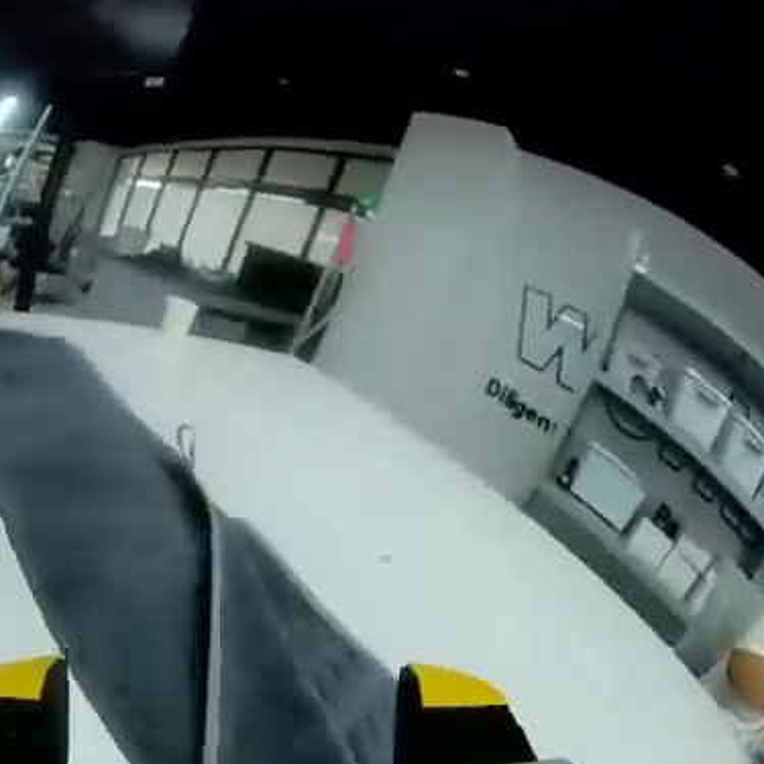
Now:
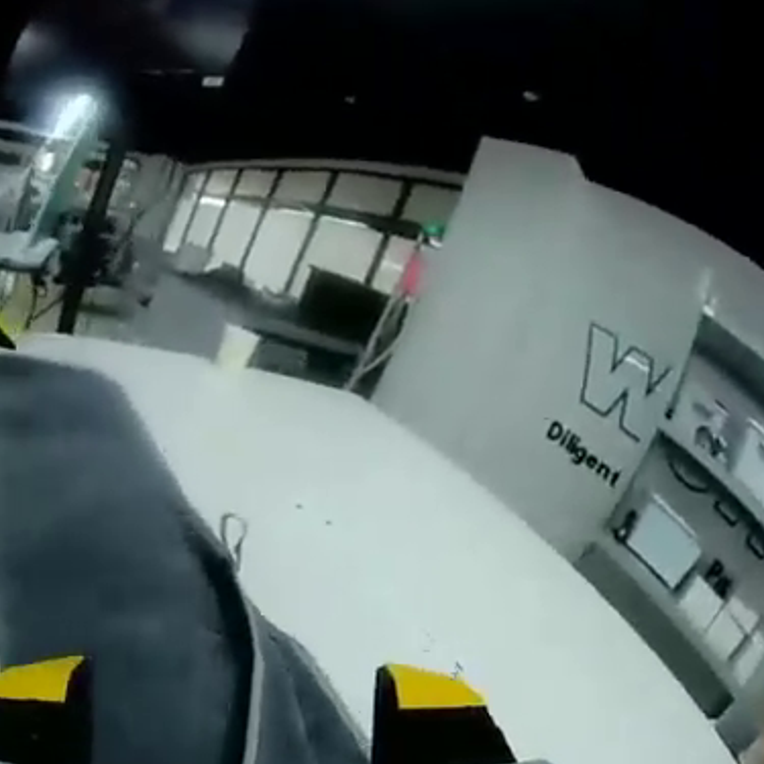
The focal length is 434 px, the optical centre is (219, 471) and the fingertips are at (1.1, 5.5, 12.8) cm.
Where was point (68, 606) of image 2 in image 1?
[67, 514]
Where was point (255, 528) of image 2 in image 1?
[208, 447]
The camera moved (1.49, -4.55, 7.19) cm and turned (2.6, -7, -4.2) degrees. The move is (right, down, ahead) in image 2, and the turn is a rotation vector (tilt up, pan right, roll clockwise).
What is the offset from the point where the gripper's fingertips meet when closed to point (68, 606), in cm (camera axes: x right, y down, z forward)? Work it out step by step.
In image 1: (67, 514)
Lens distortion: too large to triangulate
Depth by eye ≈ 23.2 cm
Right of the camera ≈ -8.8 cm
Down from the camera ≈ 7.8 cm
Offset = (right, down, depth) − fingertips = (-8.8, 7.8, 23.2) − (1.1, 5.5, 12.8) = (-9.9, 2.3, 10.4) cm
Between the fingers? no
